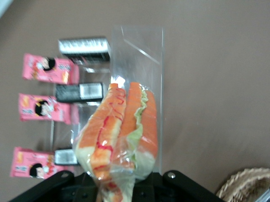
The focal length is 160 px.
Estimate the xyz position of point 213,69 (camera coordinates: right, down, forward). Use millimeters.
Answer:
(180, -76, 380)

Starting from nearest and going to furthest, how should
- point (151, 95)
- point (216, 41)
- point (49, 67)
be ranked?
1. point (151, 95)
2. point (49, 67)
3. point (216, 41)

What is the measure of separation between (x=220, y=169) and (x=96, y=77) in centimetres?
35.3

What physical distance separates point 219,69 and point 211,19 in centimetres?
12.5

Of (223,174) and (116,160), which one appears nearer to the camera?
(116,160)

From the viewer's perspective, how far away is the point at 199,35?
0.386 meters

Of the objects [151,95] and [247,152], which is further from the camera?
[247,152]

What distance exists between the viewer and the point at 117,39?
0.242 metres

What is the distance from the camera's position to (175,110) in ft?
1.237

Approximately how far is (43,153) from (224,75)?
0.426 meters

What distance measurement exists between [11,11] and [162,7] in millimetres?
378

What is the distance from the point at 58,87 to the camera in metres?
0.243

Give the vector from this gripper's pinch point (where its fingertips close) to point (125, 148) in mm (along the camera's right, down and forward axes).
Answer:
(3, -24, -52)

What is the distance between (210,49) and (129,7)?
8.73 inches

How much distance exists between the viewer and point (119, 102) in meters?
0.141

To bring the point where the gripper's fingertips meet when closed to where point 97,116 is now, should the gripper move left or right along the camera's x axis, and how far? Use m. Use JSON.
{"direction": "left", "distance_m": 0.020}

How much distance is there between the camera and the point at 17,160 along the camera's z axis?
1.031ft

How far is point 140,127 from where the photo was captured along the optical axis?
0.116m

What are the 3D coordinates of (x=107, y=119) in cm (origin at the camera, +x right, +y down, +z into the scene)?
(-2.2, 1.4, 12.0)

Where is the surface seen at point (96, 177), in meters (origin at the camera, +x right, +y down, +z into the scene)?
(-0.025, 0.047, 0.099)

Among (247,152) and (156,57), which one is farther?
(247,152)

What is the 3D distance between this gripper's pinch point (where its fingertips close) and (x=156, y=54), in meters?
0.153

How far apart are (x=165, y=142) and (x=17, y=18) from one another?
47.6 centimetres

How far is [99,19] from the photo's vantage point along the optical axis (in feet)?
1.302

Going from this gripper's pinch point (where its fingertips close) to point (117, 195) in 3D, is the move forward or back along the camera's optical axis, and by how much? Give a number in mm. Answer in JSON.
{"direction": "back", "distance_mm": 58}

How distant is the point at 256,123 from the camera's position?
0.369 metres

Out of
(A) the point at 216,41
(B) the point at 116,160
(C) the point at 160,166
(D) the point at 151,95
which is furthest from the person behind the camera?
(A) the point at 216,41
